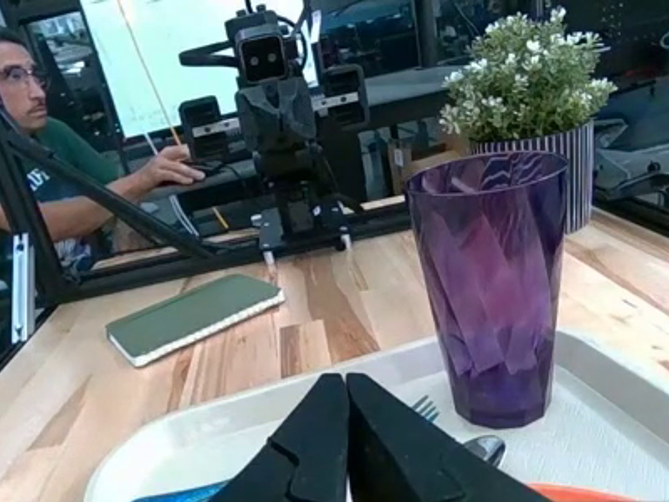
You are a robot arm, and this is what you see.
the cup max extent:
0.171 m
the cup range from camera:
0.278 m
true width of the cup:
0.076 m
